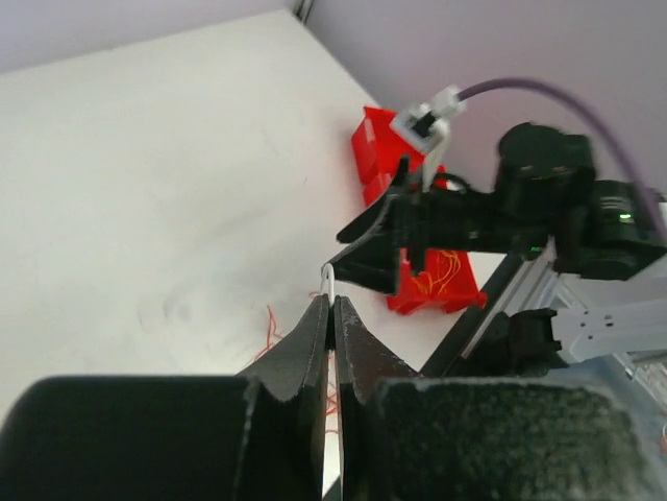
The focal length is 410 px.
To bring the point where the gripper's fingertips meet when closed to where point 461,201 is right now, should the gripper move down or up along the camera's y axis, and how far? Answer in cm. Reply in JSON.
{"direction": "up", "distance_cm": 6.6}

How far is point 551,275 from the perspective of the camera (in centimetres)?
85.2

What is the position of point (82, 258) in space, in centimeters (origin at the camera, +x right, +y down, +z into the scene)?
(-30.8, 0.2, 49.1)

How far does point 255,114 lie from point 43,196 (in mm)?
350

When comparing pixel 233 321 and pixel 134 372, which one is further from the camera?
pixel 233 321

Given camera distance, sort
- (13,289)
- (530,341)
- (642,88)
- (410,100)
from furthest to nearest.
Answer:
(410,100)
(642,88)
(530,341)
(13,289)

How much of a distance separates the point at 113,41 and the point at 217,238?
1.221 feet

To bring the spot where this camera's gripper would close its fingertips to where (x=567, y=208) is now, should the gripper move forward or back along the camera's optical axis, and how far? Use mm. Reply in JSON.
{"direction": "forward", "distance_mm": 172}

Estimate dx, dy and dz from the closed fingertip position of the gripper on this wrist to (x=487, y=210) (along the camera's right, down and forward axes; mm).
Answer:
(134, -58, 210)

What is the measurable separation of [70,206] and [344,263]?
374mm

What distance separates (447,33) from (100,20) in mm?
580

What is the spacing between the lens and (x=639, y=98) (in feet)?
2.04

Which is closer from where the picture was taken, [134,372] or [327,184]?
[134,372]

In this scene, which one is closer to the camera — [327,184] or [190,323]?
[190,323]

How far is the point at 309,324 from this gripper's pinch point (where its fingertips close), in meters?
0.04

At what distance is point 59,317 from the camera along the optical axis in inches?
17.89

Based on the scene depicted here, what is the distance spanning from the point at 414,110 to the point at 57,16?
0.53 meters

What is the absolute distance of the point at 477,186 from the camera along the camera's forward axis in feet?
2.86

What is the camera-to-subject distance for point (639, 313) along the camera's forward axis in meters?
0.49

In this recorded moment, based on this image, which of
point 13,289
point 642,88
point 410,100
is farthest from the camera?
point 410,100

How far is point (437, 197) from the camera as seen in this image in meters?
0.36

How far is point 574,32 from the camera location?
2.066 feet

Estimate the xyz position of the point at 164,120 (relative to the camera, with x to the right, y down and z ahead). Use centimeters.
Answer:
(-26.6, -21.0, 62.6)

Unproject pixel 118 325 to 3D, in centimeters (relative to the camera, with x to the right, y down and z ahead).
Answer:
(-25.6, 8.0, 47.6)

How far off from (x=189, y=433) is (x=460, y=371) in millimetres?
674

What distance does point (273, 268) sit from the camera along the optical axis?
0.59 meters

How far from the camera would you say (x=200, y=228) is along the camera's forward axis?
0.57 metres
